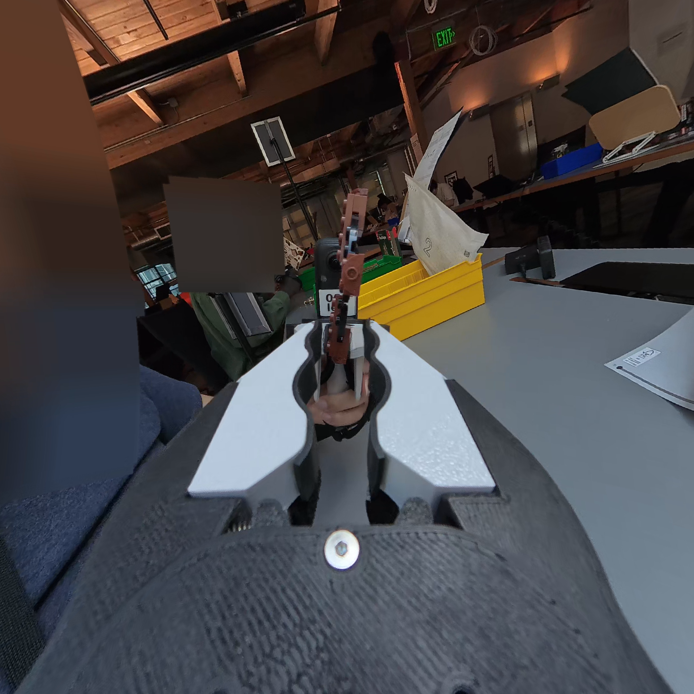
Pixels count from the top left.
Determine whether pixel (203, 50) or pixel (294, 496) is closer to the camera. Answer: Pixel (294, 496) is in front.
Can you tell how far pixel (163, 21) is from the camera? Answer: I'd estimate 3.0 meters.
Which is nearer to us in this shot, pixel (108, 60) or pixel (225, 110)? Answer: Pixel (108, 60), I think.
What's the camera depth reading for pixel (488, 34)? Answer: 4.4 meters, roughly.
How much distance separates the camera from pixel (654, 223)? Answer: The depth is 2.2 meters.
